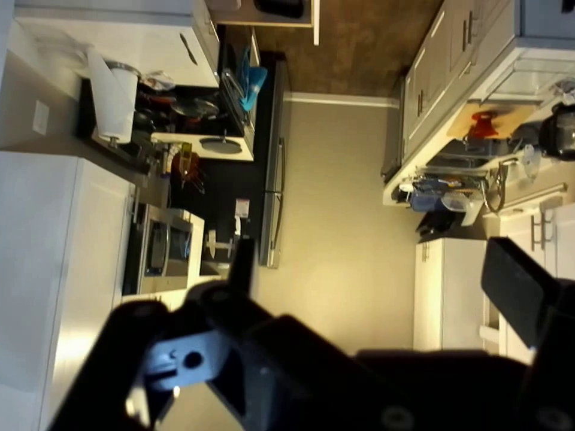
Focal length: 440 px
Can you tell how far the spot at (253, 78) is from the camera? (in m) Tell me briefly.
2.96 meters from the camera.

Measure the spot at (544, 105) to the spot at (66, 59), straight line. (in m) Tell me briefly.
About 2.36 meters, straight-line.

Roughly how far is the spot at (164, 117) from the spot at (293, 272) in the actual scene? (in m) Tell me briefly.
I get 2.26 meters.

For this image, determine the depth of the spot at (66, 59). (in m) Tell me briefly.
Estimated at 2.06 meters.

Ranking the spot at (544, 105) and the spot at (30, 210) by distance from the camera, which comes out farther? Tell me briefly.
The spot at (544, 105) is further.

